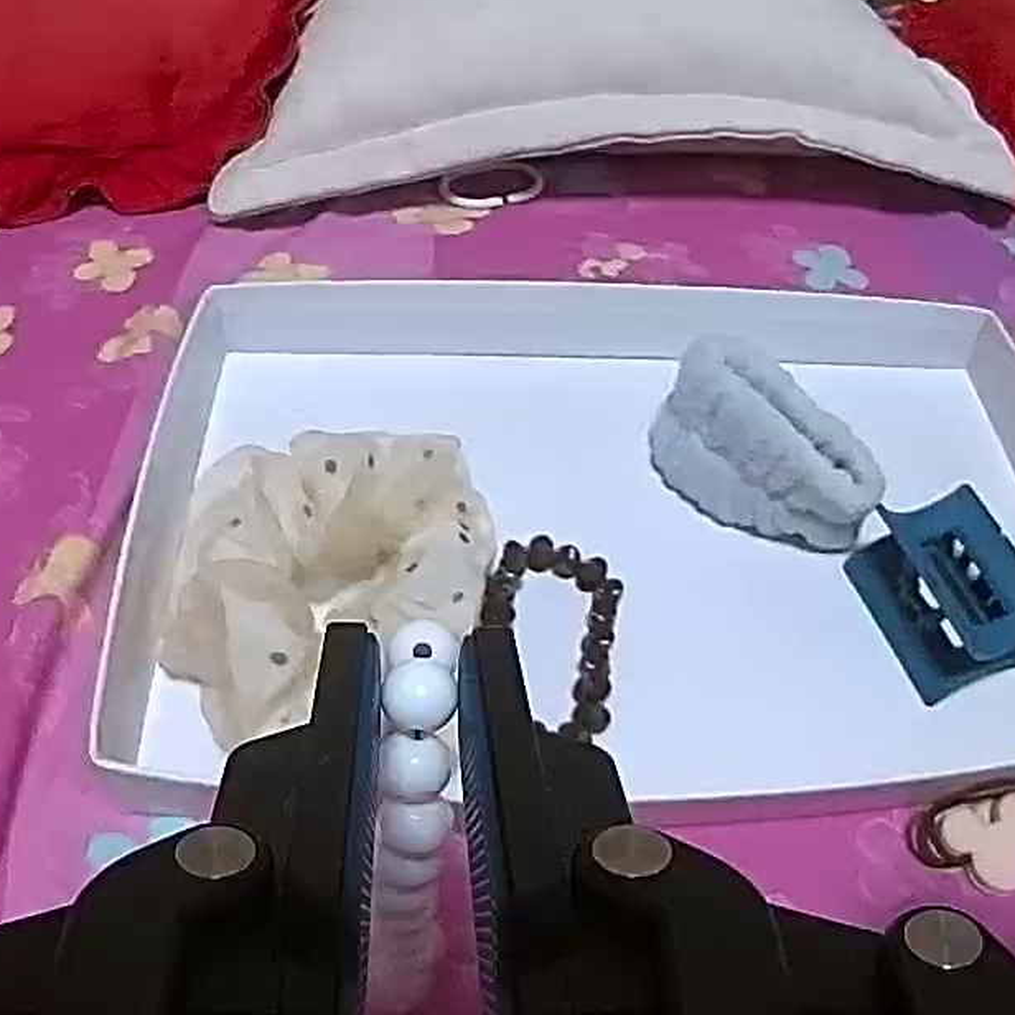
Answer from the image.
Is the breadth of the grey scrunchie @ [748, 445] smaller than 10 centimeters?
yes
What depth does the camera see the cream scrunchie @ [308, 534] at (cm)?
30.9
what is distance of the grey scrunchie @ [748, 445] to the camera
Report lengths in cm.
32.4
Checking: how far is the white tray from my camera right now (cm)?
30.1
